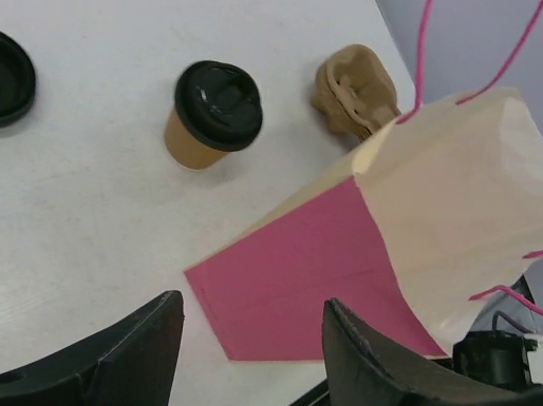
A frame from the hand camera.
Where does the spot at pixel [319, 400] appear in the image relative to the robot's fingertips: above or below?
Below

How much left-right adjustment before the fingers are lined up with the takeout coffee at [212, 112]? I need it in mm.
Left: 45 mm

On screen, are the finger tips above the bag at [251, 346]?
Yes

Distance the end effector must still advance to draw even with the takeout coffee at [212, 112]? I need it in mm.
Around 249 mm

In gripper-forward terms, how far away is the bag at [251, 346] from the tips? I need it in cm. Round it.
Around 10 cm

